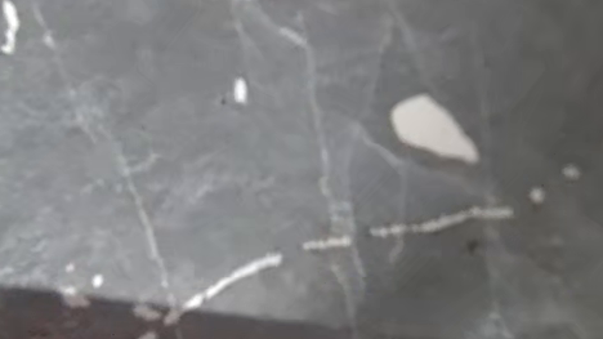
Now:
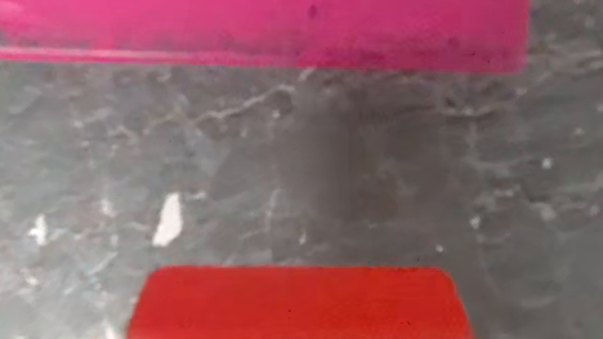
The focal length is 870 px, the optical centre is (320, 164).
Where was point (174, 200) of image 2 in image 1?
out of view
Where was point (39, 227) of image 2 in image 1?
out of view
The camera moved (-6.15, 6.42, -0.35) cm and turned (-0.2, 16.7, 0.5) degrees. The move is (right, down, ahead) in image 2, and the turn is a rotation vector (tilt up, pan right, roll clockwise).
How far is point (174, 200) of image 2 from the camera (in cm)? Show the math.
Match in image 1: out of view, so can't triangulate
Estimated depth ~ 11.5 cm
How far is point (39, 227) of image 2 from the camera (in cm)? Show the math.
Match in image 1: out of view, so can't triangulate
Estimated depth ~ 11.7 cm
